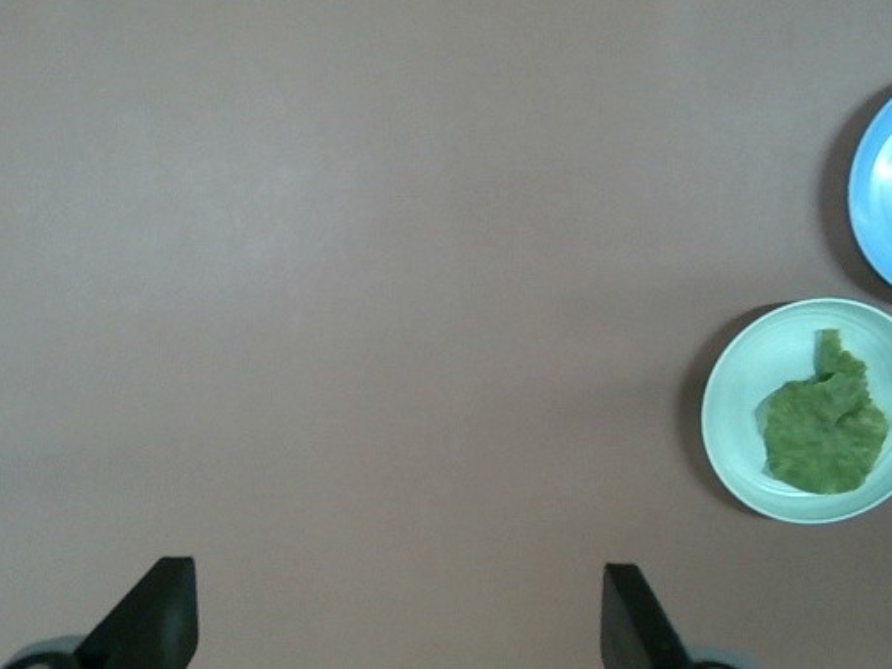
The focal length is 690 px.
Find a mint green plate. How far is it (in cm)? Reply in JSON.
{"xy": [771, 351], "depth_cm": 60.0}
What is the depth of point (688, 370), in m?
0.61
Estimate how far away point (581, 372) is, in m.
0.61
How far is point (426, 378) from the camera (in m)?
0.62
